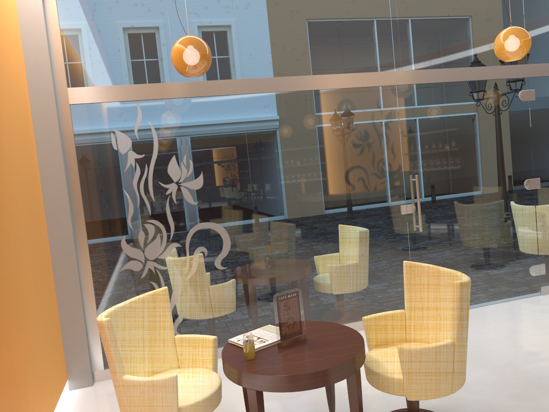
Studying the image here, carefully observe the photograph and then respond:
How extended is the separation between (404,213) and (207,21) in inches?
108

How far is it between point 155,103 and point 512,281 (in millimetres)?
4338

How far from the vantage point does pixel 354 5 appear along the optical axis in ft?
15.7

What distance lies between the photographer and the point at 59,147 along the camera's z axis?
161 inches

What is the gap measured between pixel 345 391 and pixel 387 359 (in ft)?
2.51

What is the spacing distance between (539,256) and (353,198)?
7.93 feet

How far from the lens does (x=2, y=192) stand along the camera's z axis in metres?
3.00

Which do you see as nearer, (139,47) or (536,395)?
(536,395)

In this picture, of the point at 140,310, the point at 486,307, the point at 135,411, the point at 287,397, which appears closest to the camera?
the point at 135,411

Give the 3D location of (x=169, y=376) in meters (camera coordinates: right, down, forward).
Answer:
(-0.58, 0.94, 2.63)

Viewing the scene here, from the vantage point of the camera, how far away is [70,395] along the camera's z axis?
13.5 ft

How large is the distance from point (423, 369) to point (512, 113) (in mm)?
3735

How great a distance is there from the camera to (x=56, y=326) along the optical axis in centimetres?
401

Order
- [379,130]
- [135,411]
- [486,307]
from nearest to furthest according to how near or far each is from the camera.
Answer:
[135,411], [379,130], [486,307]

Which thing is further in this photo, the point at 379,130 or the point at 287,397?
the point at 379,130

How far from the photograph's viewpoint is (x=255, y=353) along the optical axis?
2822mm

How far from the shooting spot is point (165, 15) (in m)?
4.33

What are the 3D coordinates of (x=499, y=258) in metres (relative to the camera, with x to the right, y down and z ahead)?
(2.53, 0.59, 5.35)

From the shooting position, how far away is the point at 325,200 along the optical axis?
15.7 feet

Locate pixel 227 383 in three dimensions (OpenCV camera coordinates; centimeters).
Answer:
(-40, 150, 401)

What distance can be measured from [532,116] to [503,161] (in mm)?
634

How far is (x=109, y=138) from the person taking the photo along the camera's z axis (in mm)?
4260

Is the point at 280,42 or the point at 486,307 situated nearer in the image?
the point at 280,42
